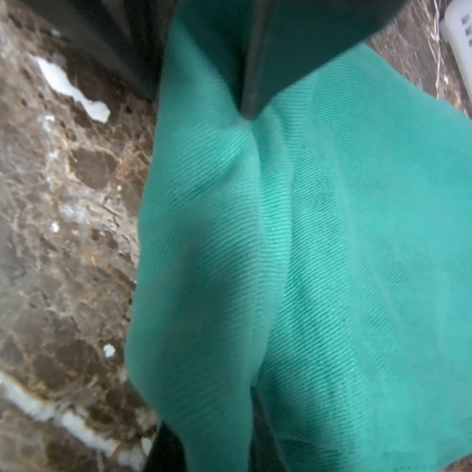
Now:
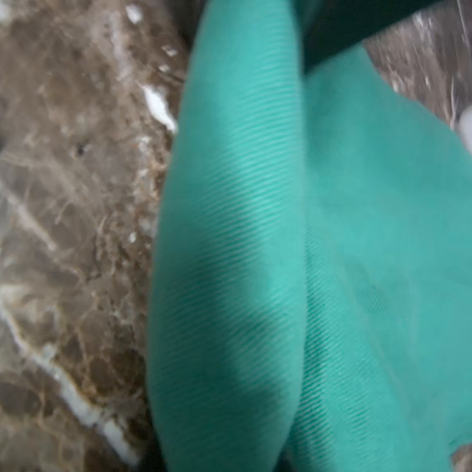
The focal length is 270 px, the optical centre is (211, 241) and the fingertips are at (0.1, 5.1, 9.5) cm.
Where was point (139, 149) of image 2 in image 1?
[45, 129]
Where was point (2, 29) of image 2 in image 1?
out of view
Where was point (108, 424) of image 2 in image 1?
[66, 416]
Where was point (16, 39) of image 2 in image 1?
out of view
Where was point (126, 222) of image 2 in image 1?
[44, 212]
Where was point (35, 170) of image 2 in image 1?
out of view
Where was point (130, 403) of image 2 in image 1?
[87, 391]
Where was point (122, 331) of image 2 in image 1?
[63, 324]
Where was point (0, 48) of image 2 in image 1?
out of view
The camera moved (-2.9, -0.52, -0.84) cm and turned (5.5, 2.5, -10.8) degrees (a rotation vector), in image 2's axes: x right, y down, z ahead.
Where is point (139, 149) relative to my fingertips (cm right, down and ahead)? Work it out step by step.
Match in image 1: (45, 129)
Lens distortion: small
Without the rotation = (45, 129) rotated by (-5.5, -2.5, 10.8) degrees = (57, 126)
Parallax in x = 57 − 139 = -82 px
Pixels from centre = 57 − 211 = -154 px
Depth = (focal length × move right − pixels from centre × move ahead) ÷ parallax = (270 × (-2.9) − (-154) × (-0.84)) ÷ (-82) = (-783 − 129.36) ÷ (-82) = -912.36 ÷ (-82) = 11.1 cm
Right of the camera ≈ -2.9 cm
Down from the camera ≈ -3.5 cm
From the fingertips = (right, down, depth) − fingertips = (-2.9, -3.5, 11.1) − (0.1, 5.1, 9.5) = (-3.0, -8.6, 1.6) cm
If I closed now, would that point be between the fingertips? no
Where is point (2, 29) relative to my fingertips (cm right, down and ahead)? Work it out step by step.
Match in image 1: out of view, so can't triangulate
Depth ≈ 8.7 cm
Right of the camera ≈ -6.8 cm
Down from the camera ≈ -6.4 cm
From the fingertips = (right, down, depth) − fingertips = (-6.8, -6.4, 8.7) − (0.1, 5.1, 9.5) = (-6.9, -11.5, -0.8) cm
If I closed now, would that point be between the fingertips? no
